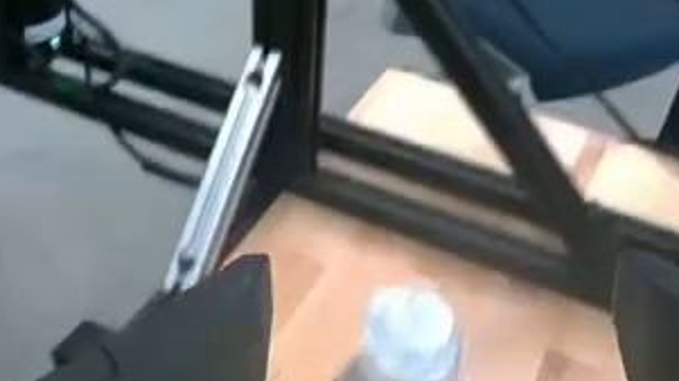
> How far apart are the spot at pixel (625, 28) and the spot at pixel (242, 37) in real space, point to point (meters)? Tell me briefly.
They're about 1.20 m apart.
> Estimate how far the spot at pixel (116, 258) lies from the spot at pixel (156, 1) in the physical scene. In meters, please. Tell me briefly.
About 1.07 m, straight-line.
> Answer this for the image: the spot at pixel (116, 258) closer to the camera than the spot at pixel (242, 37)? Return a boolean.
True
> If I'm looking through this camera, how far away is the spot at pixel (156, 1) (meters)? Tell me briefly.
It's roughly 2.31 m from the lens.
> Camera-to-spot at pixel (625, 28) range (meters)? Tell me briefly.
Roughly 1.29 m from the viewpoint.
